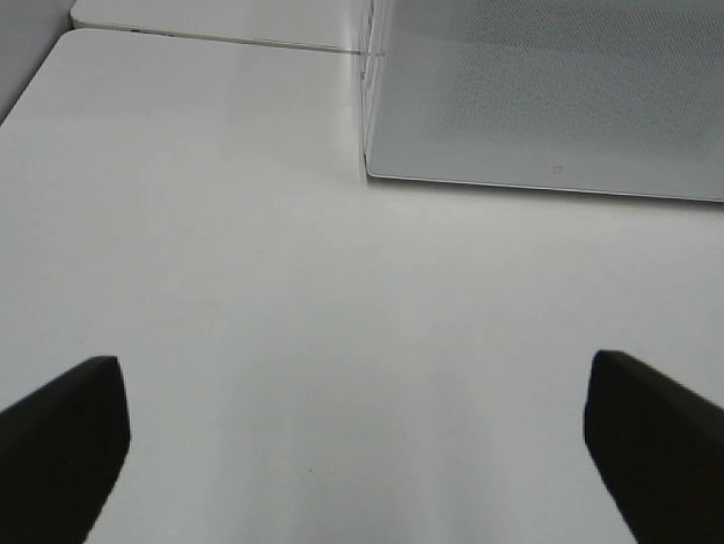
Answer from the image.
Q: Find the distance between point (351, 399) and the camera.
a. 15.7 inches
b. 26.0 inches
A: a. 15.7 inches
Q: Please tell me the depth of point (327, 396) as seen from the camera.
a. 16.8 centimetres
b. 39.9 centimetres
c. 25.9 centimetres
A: b. 39.9 centimetres
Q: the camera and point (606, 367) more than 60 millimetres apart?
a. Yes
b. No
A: a. Yes
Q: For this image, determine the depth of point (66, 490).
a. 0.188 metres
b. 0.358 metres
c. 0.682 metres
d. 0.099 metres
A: d. 0.099 metres
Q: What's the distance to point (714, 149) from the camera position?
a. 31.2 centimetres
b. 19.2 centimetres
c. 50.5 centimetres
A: c. 50.5 centimetres
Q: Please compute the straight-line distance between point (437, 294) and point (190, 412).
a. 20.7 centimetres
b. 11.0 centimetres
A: a. 20.7 centimetres
